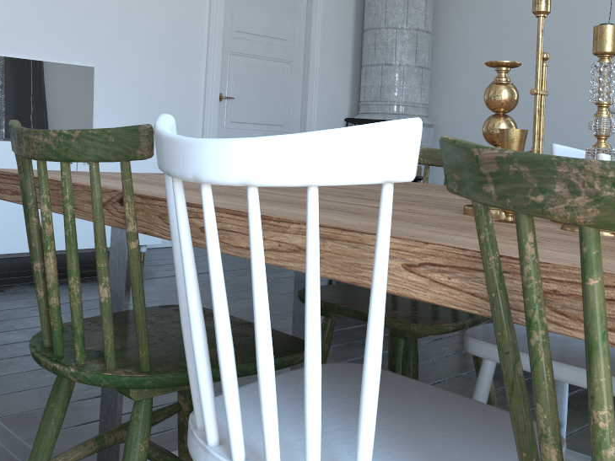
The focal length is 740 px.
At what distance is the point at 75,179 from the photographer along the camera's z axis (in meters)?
1.45

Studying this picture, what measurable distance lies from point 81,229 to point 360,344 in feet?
6.71

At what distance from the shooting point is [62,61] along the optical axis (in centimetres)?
472

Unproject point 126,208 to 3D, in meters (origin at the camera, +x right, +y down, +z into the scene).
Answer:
(-0.27, -0.03, 1.11)

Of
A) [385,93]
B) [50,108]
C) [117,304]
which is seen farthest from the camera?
[385,93]

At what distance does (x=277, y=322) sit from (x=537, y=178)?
9.50 feet

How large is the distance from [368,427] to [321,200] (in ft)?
1.87

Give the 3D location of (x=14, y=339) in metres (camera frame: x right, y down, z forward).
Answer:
(-1.12, 0.41, 2.95)

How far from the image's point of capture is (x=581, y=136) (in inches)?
220

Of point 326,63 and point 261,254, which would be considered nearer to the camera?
point 261,254

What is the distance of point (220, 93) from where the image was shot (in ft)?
18.6

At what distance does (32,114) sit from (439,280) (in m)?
4.34

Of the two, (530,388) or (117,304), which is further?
(530,388)

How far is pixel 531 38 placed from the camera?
581 cm

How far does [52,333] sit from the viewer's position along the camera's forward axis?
1.25m

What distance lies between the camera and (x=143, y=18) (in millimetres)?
5073

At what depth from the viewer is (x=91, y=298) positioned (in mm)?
3691

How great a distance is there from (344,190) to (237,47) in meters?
4.33

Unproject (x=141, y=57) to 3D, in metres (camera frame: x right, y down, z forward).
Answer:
(-1.17, -1.21, 5.11)

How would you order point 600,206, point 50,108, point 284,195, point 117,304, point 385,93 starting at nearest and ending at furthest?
1. point 600,206
2. point 284,195
3. point 117,304
4. point 50,108
5. point 385,93

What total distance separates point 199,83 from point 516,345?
5.03 m

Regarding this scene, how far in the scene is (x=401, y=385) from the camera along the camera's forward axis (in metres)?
1.21

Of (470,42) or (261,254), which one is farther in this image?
(470,42)
